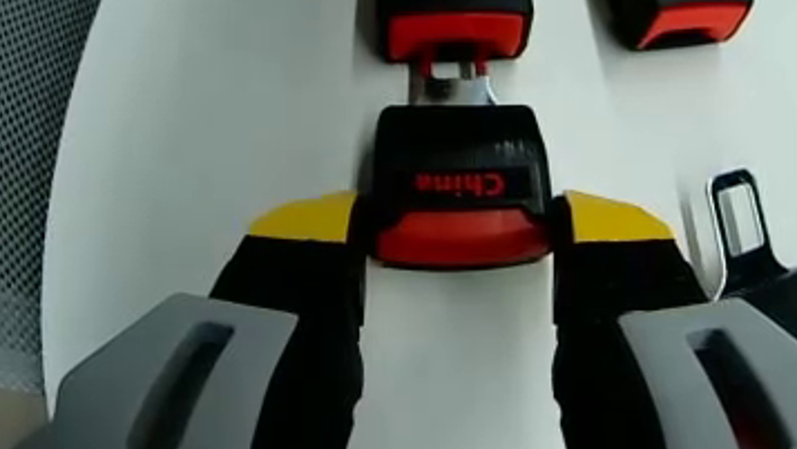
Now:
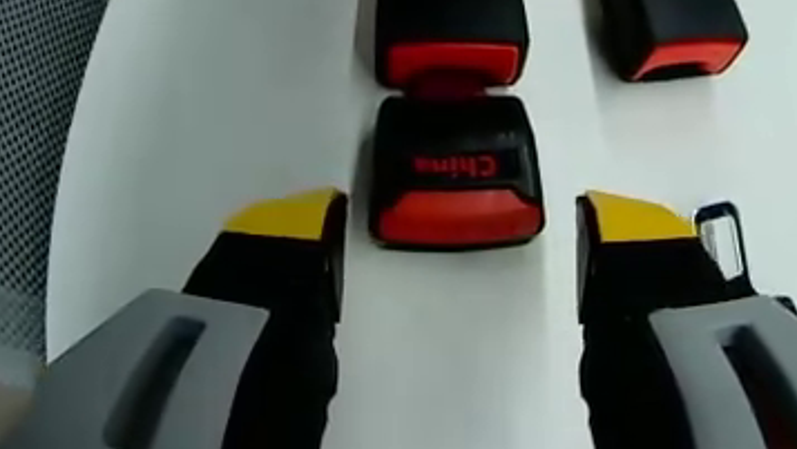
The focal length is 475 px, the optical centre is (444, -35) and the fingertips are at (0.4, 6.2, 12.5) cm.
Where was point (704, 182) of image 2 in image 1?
[715, 151]
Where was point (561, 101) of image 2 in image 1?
[567, 71]
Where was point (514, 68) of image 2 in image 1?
[519, 38]
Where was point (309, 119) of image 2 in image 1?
[313, 106]
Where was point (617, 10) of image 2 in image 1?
out of view
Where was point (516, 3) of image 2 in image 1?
out of view
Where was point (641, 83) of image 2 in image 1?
[646, 52]
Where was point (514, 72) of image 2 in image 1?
[519, 42]
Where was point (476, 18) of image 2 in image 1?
out of view
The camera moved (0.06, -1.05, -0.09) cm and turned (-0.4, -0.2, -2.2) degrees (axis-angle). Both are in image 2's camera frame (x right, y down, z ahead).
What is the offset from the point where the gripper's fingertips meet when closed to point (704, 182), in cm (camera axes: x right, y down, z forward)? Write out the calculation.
Same point in image 1: (715, 151)
Lens distortion: too large to triangulate
Estimated depth ≈ 14.9 cm
Right of the camera ≈ 10.0 cm
Down from the camera ≈ 8.4 cm
From the fingertips = (right, down, depth) - fingertips = (10.0, 8.4, 14.9) - (0.4, 6.2, 12.5) = (9.6, 2.2, 2.4) cm
Between the fingers? no
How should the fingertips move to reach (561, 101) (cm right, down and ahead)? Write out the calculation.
Same point in image 1: (567, 71)
Lens distortion: small
With the camera's turn undone = (567, 71) rotated by (0.4, 0.2, 2.2) degrees = (564, 72)
Parallax in y = 72 - 101 = -29 px
Pixels from centre = 72 - (-35) = 107 px
Depth = (focal length × move down - pixels from centre × move ahead) / parallax = (475 × (-1.05) - 107 × (-0.09)) / (-29) = (-498.75 - (-9.63)) / (-29) = -489.12 / (-29) = 16.9 cm
Right of the camera ≈ 4.4 cm
Down from the camera ≈ 5.1 cm
From the fingertips = (right, down, depth) - fingertips = (4.4, 5.1, 16.9) - (0.4, 6.2, 12.5) = (4.0, -1.1, 4.4) cm
Between the fingers? no
